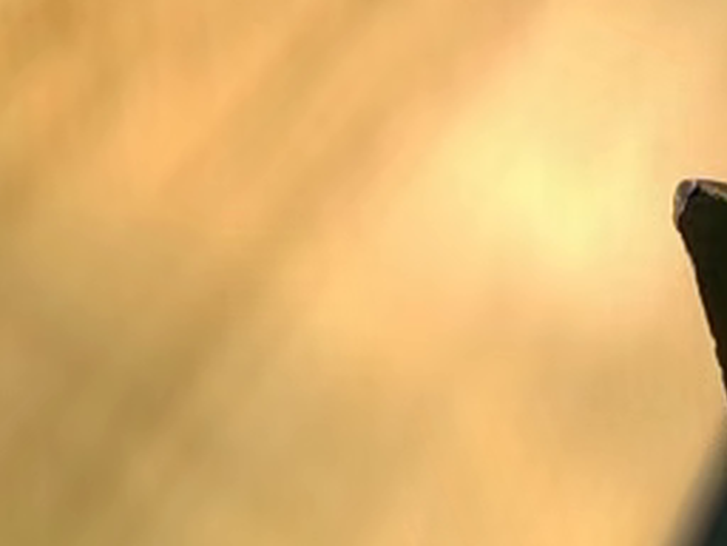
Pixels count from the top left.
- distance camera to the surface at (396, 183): 303 millimetres
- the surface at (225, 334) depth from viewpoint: 272 millimetres
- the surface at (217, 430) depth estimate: 260 millimetres
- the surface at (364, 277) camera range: 287 millimetres
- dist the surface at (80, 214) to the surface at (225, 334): 48 millimetres
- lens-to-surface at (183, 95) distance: 301 millimetres
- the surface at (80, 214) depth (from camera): 277 millimetres
